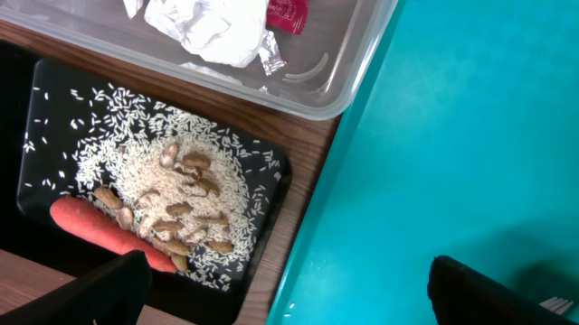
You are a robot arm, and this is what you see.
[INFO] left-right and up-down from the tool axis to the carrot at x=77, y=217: 204 millimeters to the left / 96 millimeters down
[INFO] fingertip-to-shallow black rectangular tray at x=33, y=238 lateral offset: 264 millimeters to the left
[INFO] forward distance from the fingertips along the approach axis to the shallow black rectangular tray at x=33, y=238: 162 millimeters
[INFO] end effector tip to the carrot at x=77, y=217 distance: 274 millimeters
